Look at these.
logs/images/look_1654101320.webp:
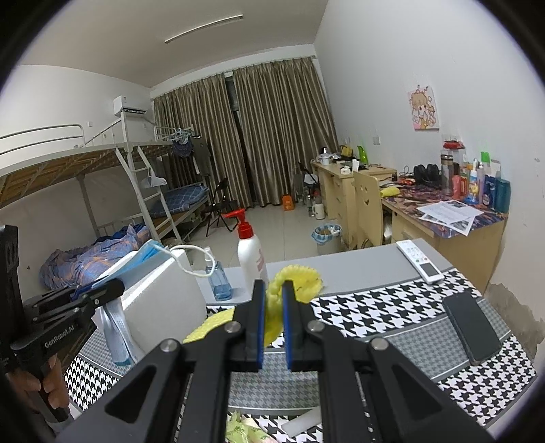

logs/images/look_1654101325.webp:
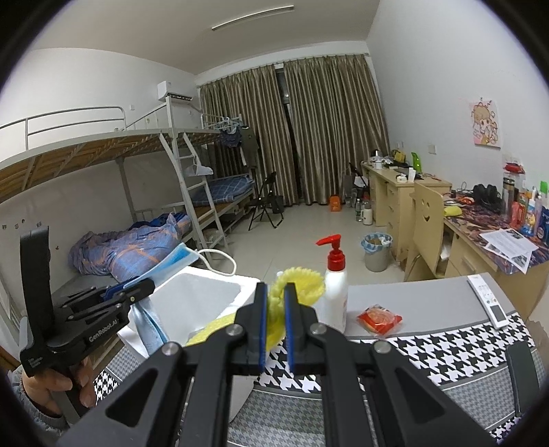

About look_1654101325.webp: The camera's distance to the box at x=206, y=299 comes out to 33.6 centimetres.
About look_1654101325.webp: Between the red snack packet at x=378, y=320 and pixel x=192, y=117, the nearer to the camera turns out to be the red snack packet at x=378, y=320.
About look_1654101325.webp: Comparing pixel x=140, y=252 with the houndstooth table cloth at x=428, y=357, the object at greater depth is pixel x=140, y=252.
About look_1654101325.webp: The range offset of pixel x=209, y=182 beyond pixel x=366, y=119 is 68.7 centimetres.
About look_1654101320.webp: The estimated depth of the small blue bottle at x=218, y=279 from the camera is 43.6 centimetres.
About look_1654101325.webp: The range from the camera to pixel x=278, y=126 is 338.4 centimetres.
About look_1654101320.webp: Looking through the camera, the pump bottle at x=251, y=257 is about 37.2 centimetres away.
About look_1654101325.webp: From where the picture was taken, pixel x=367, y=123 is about 299.4 centimetres away.
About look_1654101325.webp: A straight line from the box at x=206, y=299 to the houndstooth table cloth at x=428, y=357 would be 40.5 centimetres long.
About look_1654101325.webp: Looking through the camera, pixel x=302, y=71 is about 285.8 centimetres away.
